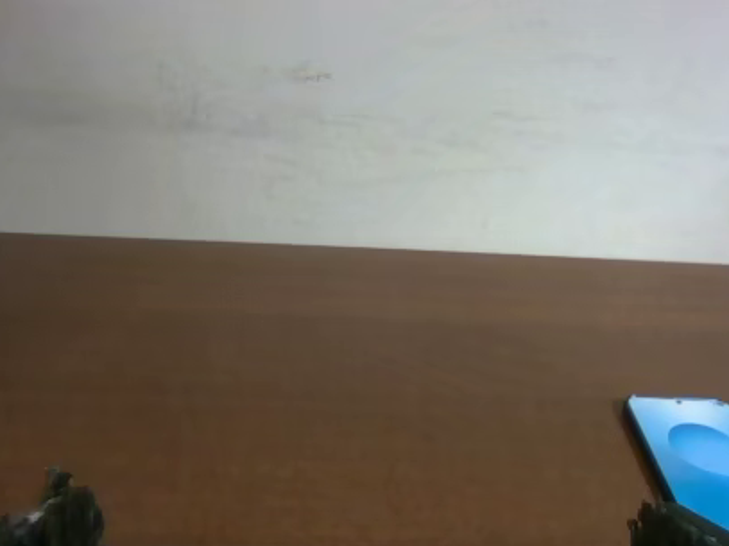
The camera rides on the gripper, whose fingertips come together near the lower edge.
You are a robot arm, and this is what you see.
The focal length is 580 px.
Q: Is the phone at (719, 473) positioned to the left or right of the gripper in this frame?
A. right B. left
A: A
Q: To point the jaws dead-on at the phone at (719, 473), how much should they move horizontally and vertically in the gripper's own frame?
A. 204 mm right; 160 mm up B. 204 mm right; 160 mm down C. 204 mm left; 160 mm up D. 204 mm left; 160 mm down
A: B
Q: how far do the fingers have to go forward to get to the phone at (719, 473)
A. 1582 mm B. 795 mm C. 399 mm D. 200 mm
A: D
